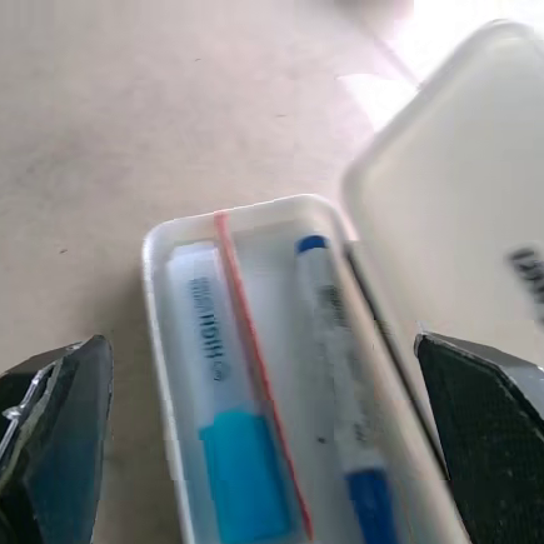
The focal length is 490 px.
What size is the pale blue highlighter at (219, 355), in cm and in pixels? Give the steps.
True size ≈ 11.7 cm
Edge pixels: (196, 244), (258, 542)
Size in pixels = √((258 − 196)² + (542 − 244)²) = 304 px
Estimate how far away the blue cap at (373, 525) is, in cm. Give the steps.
True size ≈ 1.0 cm
Edge pixels: (362, 529), (393, 521)
Size in pixels = √((393 − 362)² + (529 − 521)²) = 32 px
Depth = focal length × true size / size in pixels = 490 × 1.0 / 32 = 15.3 cm
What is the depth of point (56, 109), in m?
0.284
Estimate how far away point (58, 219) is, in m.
0.240
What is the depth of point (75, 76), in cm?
29.9
